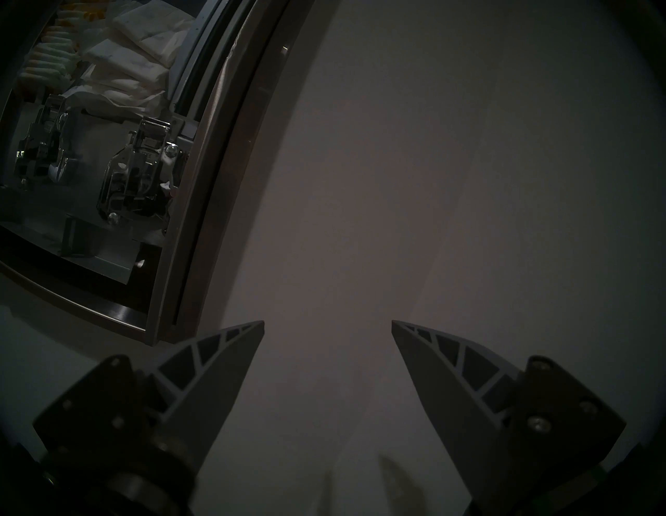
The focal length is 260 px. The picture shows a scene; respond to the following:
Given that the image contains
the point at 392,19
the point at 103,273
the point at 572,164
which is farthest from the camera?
the point at 392,19

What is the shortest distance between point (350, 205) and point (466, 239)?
142 mm

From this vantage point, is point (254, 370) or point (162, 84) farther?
point (254, 370)

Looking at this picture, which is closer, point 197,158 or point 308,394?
point 197,158

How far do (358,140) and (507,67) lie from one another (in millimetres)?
236

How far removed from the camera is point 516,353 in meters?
0.196

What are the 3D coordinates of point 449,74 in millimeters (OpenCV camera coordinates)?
(147, -221, 274)

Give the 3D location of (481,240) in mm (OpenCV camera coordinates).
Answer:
(170, -17, 269)

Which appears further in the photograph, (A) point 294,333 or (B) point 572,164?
(A) point 294,333

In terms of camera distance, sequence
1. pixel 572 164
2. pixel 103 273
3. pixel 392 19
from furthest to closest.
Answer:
pixel 392 19
pixel 103 273
pixel 572 164

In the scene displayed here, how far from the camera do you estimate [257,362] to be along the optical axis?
0.304 meters

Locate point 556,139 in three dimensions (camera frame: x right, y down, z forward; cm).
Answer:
(22.1, -11.3, 20.2)

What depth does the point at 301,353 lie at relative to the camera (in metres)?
0.312

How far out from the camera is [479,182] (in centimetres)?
28.9

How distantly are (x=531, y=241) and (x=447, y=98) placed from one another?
0.638ft

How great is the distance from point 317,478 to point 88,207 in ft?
1.609

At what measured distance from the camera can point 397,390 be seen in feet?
1.006

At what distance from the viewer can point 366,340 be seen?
0.325 metres

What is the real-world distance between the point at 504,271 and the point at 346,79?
25.6cm

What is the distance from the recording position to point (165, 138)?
0.195 metres

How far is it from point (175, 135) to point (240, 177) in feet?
0.233

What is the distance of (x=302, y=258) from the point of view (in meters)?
0.287

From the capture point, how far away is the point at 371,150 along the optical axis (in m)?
0.276
